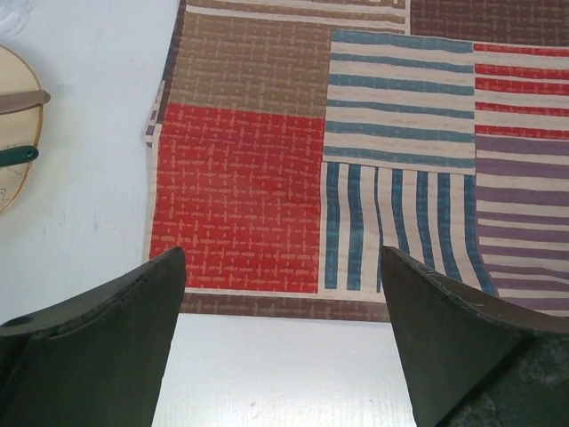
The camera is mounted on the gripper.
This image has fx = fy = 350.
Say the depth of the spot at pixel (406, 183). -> About 33.3 cm.
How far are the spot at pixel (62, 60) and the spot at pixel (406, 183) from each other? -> About 37.4 cm.
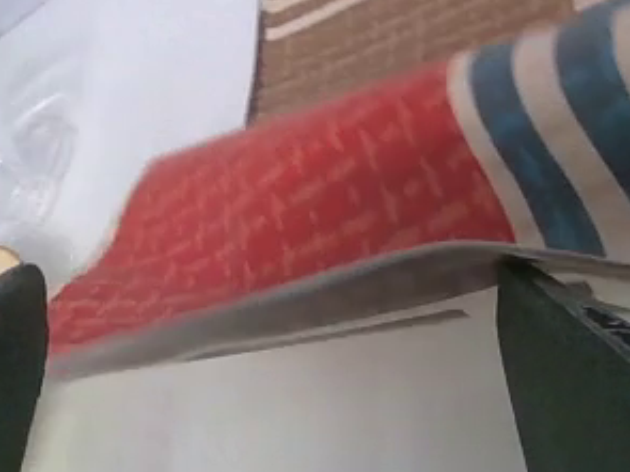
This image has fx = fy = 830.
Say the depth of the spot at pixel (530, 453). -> About 13.6 cm.
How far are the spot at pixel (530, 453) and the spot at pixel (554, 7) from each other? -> About 21.6 cm.
